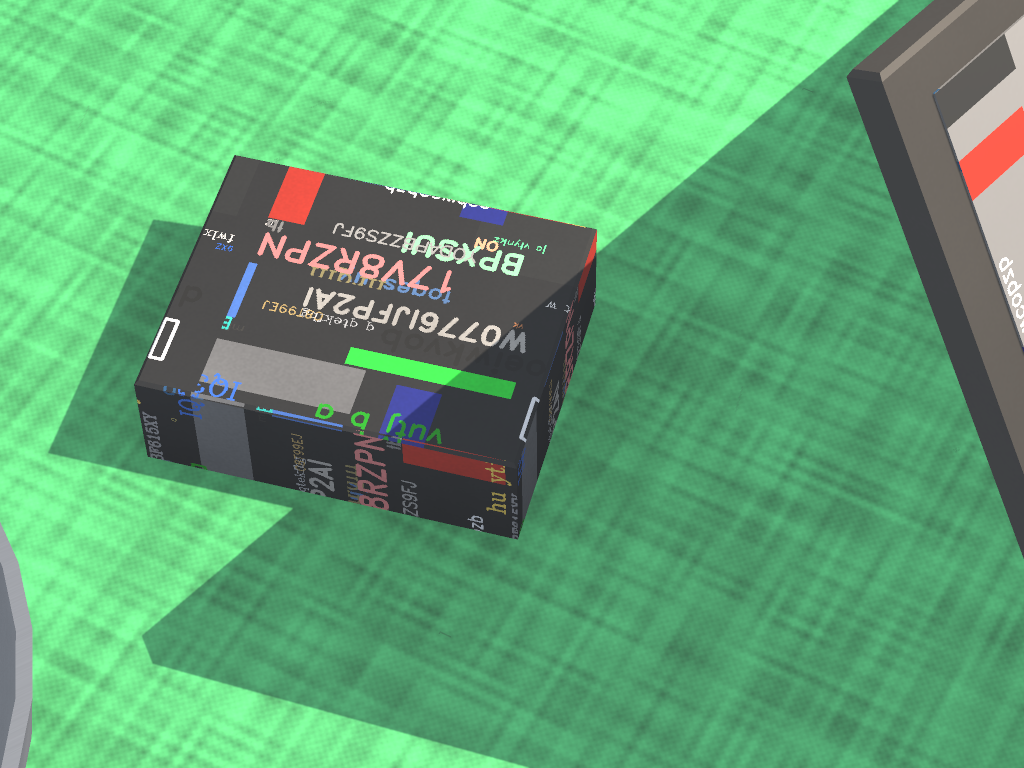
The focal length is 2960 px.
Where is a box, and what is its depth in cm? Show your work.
Position in the image: (370, 345)
Edge pixels: (172, 298), (567, 386)
Span in pixels = √((567 − 172)² + (386 − 298)²) = 405 px
True span ≈ 8.7 cm
Distance from the camera = focal length × true span / span in pixels = 2960 × 8.7 / 405 = 63.6 cm
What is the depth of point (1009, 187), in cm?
49.3
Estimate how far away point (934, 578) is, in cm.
62.0
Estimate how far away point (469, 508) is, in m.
0.621
